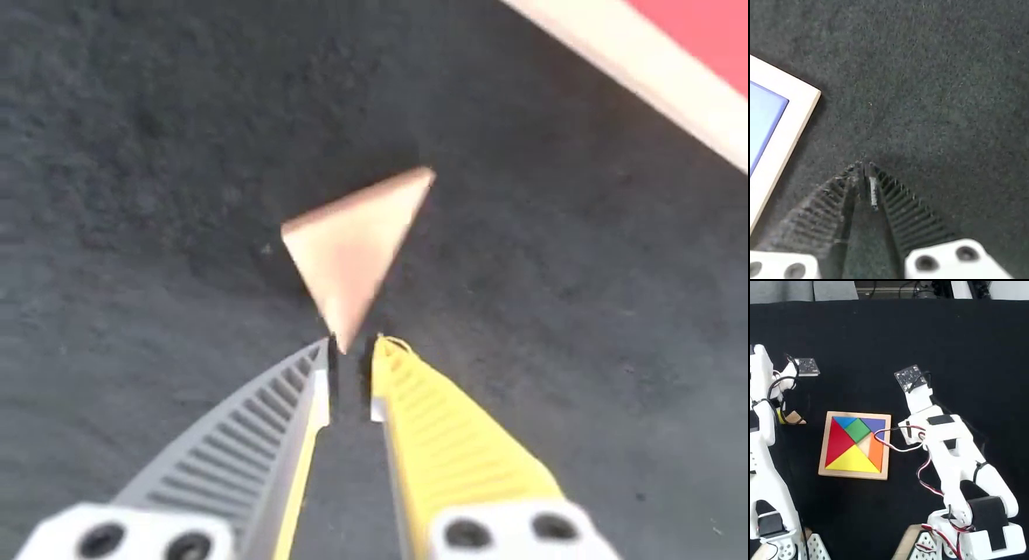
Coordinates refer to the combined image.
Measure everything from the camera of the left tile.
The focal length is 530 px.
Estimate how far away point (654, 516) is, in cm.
19.4
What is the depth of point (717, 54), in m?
0.115
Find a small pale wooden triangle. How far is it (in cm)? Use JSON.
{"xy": [358, 239], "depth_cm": 12.1}
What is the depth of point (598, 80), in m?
0.115
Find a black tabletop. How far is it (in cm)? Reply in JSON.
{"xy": [141, 175], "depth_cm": 10.7}
